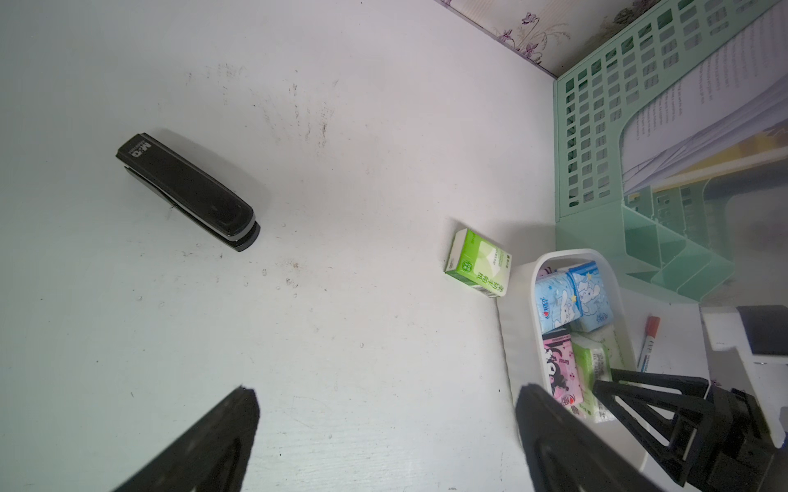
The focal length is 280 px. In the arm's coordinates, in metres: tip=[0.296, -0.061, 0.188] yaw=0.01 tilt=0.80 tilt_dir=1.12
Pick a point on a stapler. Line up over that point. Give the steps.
Stapler: at (188, 196)
Going straight down, the gripper lands at: (307, 343)
Offset right in the picture: about -0.099 m
Offset up in the picture: about 0.104 m
Picture right, in the arm's axes = (cos(yaw), sin(yaw)) = (cos(0.01), sin(0.01)) = (1.000, 0.010)
Picture up, in the arm's axes = (-sin(yaw), cos(yaw)) = (-0.010, 1.000)
Move = offset right * picture right + offset up * picture up = -0.099 * (1.000, 0.010) + 0.104 * (-0.010, 1.000) = (-0.100, 0.103) m
Target = tip + move = (0.296, -0.061) + (-0.100, 0.103) = (0.196, 0.042) m
Distance to move = sqrt((-0.100)^2 + 0.103^2) = 0.144 m
Lined up before moving (within 0.02 m)? 0.144 >= 0.02, so no
